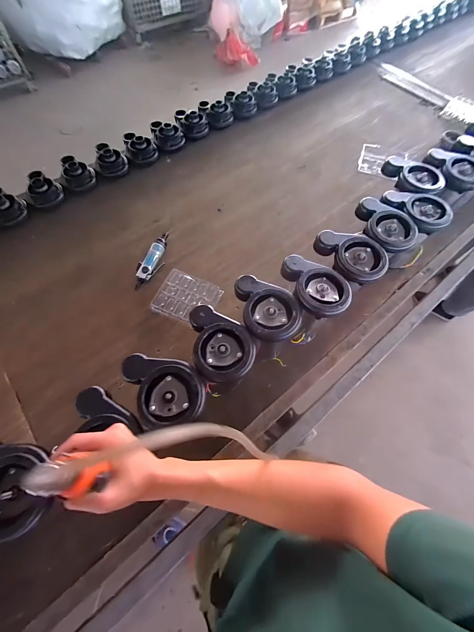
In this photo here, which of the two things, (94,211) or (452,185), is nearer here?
(452,185)

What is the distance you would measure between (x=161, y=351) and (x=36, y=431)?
1.068ft

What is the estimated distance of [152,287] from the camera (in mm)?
770

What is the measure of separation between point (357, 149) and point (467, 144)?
39.9cm

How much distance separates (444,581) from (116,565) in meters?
0.590

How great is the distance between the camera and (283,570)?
0.311 meters

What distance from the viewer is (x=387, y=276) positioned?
77.9cm

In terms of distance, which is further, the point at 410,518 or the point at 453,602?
the point at 410,518

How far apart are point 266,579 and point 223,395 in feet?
1.143

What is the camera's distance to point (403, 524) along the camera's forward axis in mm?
236

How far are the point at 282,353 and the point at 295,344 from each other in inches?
1.59

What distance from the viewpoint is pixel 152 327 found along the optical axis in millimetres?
697

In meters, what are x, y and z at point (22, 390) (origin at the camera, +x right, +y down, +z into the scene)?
(-0.507, 0.175, 0.601)

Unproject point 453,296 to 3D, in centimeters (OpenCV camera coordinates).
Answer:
(121.2, -11.0, 142.0)

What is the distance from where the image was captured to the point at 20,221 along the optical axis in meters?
0.861

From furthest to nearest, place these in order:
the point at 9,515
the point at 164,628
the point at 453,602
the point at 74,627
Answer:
the point at 164,628, the point at 74,627, the point at 9,515, the point at 453,602

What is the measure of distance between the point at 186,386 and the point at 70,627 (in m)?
0.486

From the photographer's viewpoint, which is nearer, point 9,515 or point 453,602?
point 453,602

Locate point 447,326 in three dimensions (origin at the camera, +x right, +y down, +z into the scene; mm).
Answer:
(1341, 66, 1621)

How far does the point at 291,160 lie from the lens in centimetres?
102.9

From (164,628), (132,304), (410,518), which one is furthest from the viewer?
(164,628)

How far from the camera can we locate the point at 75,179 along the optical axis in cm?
91.9

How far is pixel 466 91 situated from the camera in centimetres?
138.3
